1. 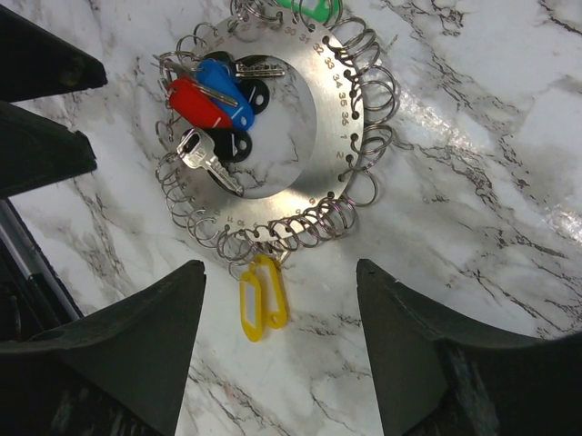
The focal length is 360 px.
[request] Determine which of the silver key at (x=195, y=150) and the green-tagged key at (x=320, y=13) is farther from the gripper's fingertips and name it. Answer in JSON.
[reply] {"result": "green-tagged key"}
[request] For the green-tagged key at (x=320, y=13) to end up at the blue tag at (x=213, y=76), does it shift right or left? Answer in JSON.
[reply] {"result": "left"}
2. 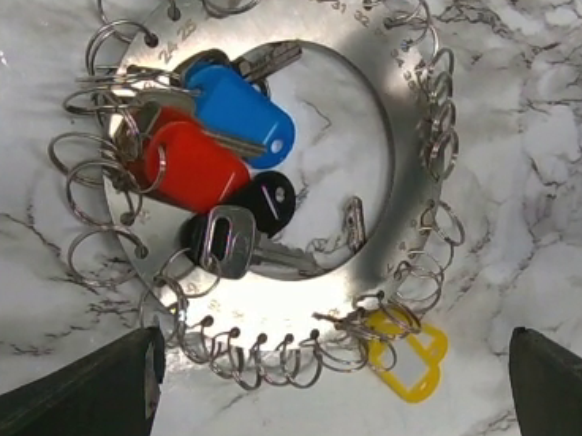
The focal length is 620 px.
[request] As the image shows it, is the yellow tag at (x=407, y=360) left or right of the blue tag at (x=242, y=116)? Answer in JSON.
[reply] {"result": "right"}
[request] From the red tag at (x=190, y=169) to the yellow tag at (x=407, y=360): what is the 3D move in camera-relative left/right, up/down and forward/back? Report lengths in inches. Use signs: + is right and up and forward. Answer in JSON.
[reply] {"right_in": 2.9, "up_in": -2.8, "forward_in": 3.2}
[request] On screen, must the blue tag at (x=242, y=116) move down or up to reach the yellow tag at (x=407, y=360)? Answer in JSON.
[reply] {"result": "down"}
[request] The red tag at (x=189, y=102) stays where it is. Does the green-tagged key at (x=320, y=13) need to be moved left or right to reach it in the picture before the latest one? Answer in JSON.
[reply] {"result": "left"}
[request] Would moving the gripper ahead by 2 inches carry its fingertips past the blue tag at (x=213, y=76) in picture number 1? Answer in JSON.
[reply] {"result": false}
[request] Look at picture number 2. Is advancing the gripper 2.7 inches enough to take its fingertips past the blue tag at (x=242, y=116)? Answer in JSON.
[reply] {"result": false}
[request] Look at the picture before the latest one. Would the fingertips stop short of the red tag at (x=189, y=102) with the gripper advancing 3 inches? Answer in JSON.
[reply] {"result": true}
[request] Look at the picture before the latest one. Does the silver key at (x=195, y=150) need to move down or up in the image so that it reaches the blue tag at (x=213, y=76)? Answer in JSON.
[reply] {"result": "up"}
